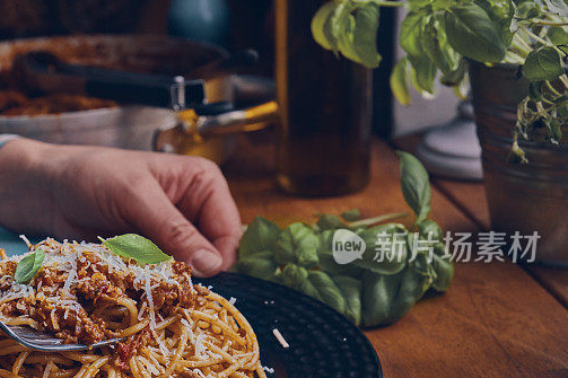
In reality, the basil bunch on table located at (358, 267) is 0.115 m wide.
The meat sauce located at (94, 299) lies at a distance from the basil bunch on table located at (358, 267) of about 0.156 m.
